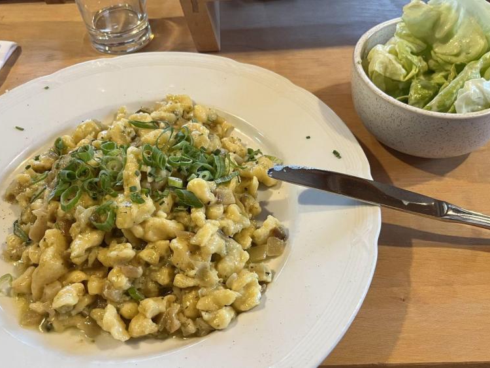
**How long is the knife blade at (360, 189) please? Measure in millimetres. No need to be exact. Tell me briefly.**
About 120 mm, I think.

